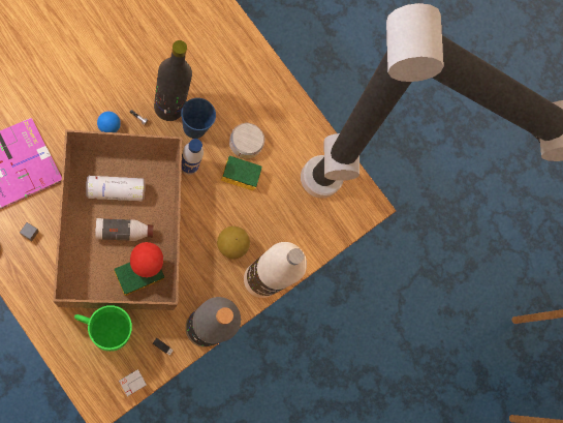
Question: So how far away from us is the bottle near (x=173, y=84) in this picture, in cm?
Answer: About 138 centimetres.

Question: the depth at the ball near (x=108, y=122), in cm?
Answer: About 147 centimetres.

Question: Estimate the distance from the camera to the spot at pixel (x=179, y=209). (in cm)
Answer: About 139 centimetres.

